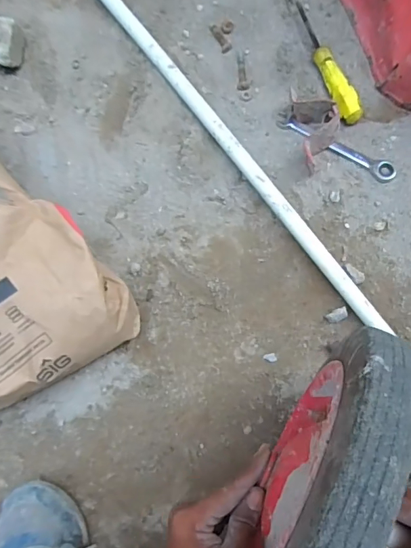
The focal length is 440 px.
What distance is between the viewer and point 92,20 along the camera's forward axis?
2.200 feet

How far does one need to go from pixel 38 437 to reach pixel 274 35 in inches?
23.55

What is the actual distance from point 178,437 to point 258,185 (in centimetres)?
32.3

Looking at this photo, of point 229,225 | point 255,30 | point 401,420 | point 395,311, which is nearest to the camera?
point 401,420

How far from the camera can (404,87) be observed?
57.1cm

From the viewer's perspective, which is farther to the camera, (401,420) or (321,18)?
(321,18)

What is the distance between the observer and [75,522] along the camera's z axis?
1.552 ft

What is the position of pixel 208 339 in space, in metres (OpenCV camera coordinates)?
(0.005, 0.084, 0.539)

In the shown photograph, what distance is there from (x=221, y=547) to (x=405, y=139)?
1.731ft

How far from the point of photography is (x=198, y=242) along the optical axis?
1.887 feet

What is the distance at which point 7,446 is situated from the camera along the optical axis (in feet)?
1.729

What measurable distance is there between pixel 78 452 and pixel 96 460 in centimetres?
2.4

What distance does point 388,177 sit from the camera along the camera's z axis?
564 mm

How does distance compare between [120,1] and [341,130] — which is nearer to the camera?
[341,130]

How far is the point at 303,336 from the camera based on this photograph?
52.4cm

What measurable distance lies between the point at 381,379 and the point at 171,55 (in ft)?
1.744

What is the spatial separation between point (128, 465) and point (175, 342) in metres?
0.161

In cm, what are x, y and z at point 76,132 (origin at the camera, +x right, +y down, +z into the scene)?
(-16.4, -17.6, 62.7)

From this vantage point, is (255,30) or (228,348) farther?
(255,30)

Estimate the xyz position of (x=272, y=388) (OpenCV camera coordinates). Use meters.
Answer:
(0.082, 0.141, 0.510)

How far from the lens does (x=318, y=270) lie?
1.765 ft

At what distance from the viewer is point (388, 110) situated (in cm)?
59.8

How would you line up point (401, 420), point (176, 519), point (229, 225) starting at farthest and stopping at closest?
point (229, 225) > point (176, 519) > point (401, 420)
